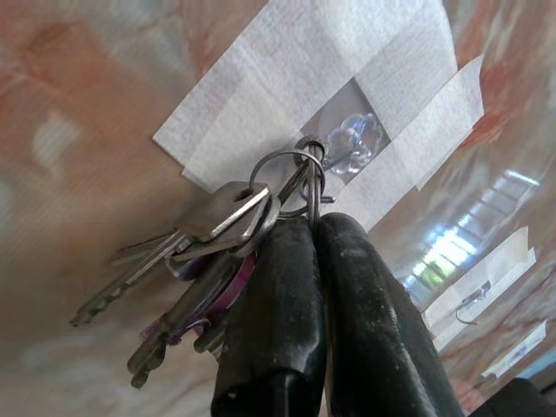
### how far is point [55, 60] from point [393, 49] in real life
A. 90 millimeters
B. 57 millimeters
A

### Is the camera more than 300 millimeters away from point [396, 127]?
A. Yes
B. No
B

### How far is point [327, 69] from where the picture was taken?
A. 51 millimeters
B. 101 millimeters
B

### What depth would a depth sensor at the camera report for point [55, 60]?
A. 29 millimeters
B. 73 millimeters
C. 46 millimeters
B

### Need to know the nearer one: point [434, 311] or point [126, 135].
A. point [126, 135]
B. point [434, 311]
A

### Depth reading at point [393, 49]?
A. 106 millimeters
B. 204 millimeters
A

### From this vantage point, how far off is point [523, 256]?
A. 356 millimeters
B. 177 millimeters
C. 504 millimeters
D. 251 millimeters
D

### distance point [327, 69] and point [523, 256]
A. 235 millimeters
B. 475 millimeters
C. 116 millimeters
A

